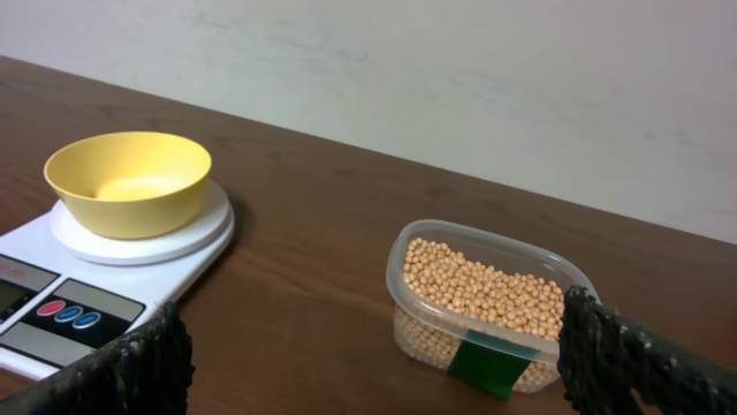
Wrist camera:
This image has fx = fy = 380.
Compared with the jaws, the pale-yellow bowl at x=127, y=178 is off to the left.
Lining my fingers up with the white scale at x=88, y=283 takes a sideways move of 20.4 cm to the left.
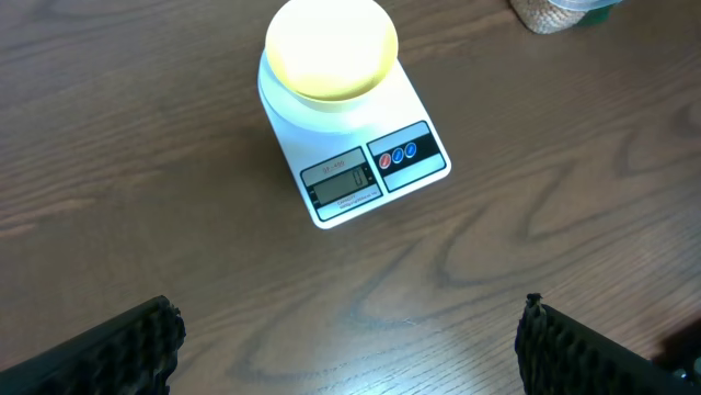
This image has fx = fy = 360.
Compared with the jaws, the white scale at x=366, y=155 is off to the right.
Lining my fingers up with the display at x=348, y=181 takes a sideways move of 0.4 cm to the left.
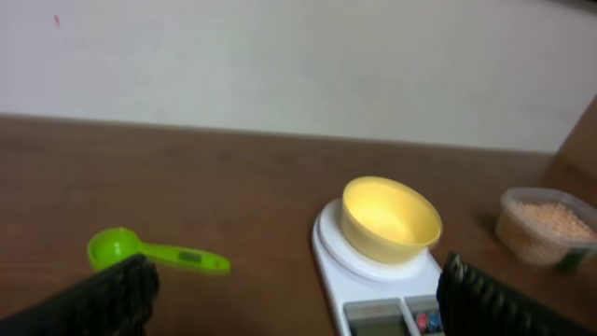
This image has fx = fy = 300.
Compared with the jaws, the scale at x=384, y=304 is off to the right.
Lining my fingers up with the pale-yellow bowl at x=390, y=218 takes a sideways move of 11.9 cm to the right.
